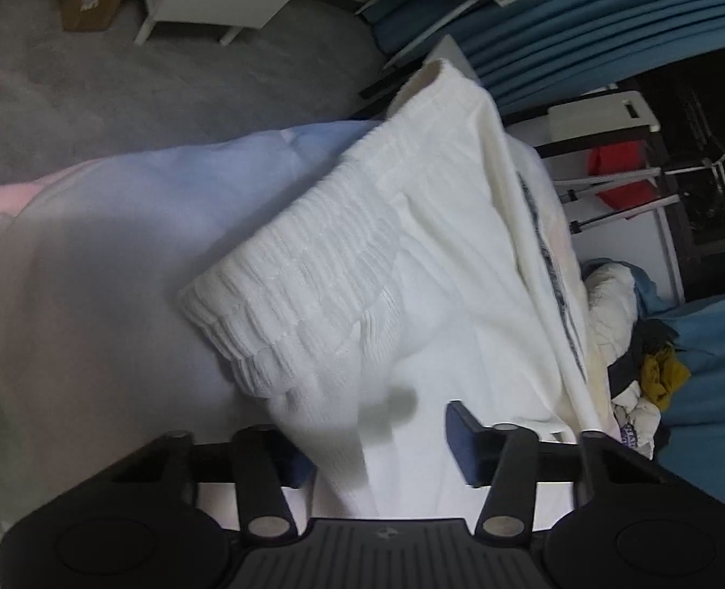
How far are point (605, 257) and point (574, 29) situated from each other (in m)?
1.002

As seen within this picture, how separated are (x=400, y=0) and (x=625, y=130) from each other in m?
1.269

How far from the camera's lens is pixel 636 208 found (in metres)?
1.189

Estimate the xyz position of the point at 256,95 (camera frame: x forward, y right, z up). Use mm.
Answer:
(1135, -345, 638)

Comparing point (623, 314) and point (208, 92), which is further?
point (623, 314)

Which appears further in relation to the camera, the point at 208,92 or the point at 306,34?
the point at 306,34

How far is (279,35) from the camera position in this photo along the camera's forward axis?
4.123ft

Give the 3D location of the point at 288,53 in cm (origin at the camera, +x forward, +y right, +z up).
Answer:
(127.9, -28.8, 90.1)

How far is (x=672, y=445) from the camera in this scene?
1.463m

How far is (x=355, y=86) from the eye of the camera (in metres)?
1.524

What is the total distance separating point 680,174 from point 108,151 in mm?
1847

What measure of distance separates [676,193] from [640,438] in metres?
0.919

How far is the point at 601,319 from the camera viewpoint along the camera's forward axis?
46.49 inches

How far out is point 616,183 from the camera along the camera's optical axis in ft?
4.186

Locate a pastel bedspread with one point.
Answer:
(87,261)

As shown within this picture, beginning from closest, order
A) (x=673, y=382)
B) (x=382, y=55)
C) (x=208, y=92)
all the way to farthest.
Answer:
(x=208, y=92) → (x=673, y=382) → (x=382, y=55)

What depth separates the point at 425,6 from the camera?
150.3 cm

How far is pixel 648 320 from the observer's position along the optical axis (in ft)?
4.266
